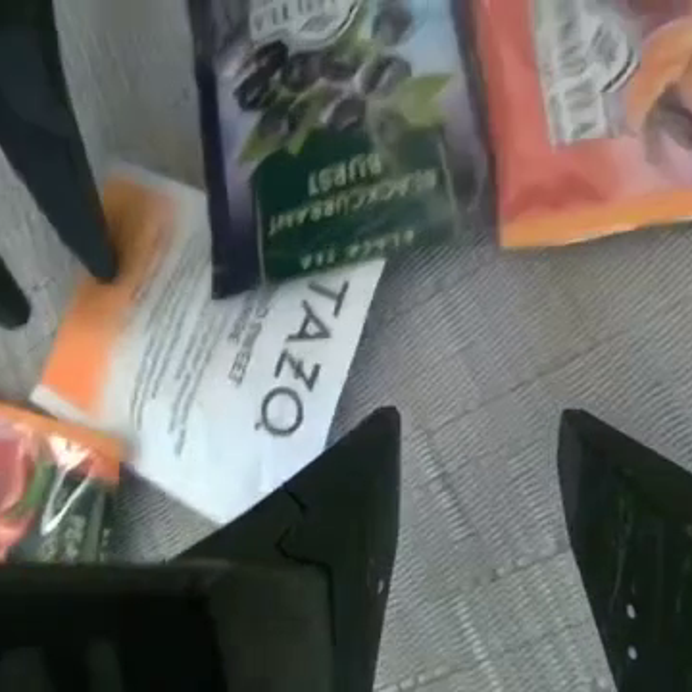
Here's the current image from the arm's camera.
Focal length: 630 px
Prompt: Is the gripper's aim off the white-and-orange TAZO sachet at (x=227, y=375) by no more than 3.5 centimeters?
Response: no

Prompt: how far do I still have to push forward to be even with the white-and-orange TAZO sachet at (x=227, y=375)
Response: That'd be 2.5 centimeters.

